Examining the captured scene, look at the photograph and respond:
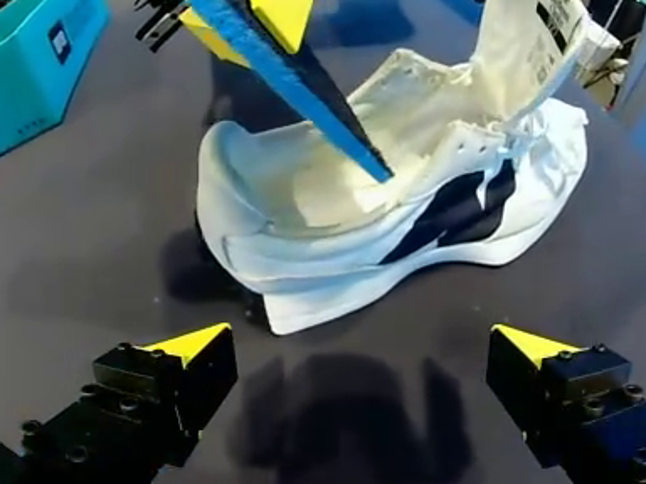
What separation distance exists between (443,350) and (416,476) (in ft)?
0.266

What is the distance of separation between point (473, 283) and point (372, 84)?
0.143 metres

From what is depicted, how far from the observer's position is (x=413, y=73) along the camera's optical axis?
167 mm

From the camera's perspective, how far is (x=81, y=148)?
317mm

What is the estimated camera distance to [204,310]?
227mm

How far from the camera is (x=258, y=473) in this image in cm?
17.4

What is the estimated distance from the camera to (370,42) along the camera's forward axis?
1.229 feet

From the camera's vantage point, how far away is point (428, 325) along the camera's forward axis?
212mm

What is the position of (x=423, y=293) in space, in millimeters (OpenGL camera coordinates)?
(64, -34, -222)

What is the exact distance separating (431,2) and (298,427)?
0.566 m

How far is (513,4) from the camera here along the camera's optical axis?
0.432ft

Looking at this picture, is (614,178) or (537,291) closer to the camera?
(537,291)

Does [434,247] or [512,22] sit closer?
[512,22]

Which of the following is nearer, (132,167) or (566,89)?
(132,167)

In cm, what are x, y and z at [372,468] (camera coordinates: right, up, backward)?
(2.4, -13.0, -17.2)

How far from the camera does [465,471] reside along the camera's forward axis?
16.4 cm

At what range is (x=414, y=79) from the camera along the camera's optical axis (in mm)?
171

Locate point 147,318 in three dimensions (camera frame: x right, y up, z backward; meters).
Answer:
(-0.123, -0.056, -0.225)

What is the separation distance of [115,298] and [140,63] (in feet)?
1.101

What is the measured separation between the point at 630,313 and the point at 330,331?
0.743 feet

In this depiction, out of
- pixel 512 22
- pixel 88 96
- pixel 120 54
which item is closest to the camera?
pixel 512 22

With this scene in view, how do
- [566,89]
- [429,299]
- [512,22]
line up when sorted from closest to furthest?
[512,22]
[429,299]
[566,89]

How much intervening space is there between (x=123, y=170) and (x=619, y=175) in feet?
1.585
